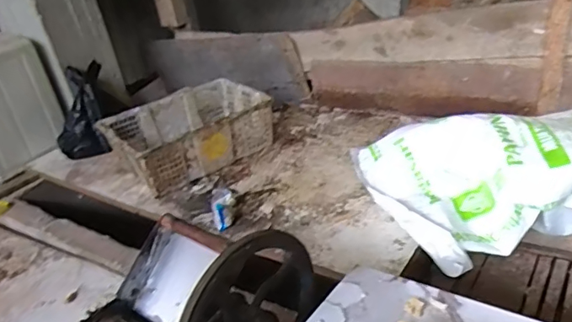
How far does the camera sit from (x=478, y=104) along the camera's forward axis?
156.3cm

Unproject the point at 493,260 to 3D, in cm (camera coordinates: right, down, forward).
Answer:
(53.8, 25.7, 122.6)

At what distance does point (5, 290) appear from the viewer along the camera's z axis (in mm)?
1273

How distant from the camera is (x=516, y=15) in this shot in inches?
54.42

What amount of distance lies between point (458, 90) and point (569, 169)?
675mm

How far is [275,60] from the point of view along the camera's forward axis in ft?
6.284

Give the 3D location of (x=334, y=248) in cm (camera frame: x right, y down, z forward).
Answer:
(11.4, 20.3, 113.7)

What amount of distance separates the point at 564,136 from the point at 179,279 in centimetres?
82.7

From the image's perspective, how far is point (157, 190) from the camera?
147.5cm

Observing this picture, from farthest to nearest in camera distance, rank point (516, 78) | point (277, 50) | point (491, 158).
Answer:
point (277, 50)
point (516, 78)
point (491, 158)

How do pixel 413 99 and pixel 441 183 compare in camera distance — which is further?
pixel 413 99

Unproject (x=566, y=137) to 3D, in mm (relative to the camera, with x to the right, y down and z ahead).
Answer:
(599, -49, 992)

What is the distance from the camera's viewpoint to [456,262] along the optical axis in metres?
0.955

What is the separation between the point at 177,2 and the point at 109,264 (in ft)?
4.196

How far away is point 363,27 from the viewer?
64.64 inches

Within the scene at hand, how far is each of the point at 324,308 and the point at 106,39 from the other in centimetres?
167.2

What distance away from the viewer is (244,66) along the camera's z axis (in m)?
2.023

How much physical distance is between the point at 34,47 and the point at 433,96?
1381 millimetres

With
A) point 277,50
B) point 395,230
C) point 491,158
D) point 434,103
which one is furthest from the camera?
point 277,50

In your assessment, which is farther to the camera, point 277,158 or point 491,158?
point 277,158

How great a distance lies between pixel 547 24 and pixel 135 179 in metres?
1.325

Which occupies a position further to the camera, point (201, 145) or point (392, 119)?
point (392, 119)

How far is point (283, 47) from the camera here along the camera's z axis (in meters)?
1.856
